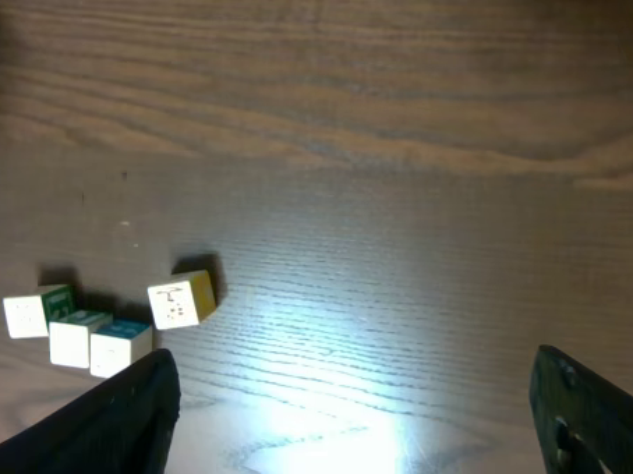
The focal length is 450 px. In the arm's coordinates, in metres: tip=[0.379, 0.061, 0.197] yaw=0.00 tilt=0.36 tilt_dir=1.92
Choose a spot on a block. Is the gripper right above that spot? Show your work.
Block: pixel (35, 308)
Where the gripper would land: (388, 247)
Gap right in the picture ≈ -0.241 m
Gap up in the picture ≈ -0.045 m
Picture right, in the arm's axes = (cos(yaw), sin(yaw)) = (cos(0.00), sin(0.00)) = (1.000, 0.000)
Picture up, in the arm's axes = (-sin(yaw), cos(yaw)) = (0.000, 1.000)
Move = gap right × picture right + gap up × picture up = -0.241 × (1.000, 0.000) + (-0.045) × (0.000, 1.000) = (-0.241, -0.045) m
Target = tip + move = (0.379, 0.061) + (-0.241, -0.045) = (0.138, 0.016) m
Distance to move = √((-0.241)² + (-0.045)²) = 0.245 m
Lined up (within 0.02 m)? 0.245 ≥ 0.02, so no
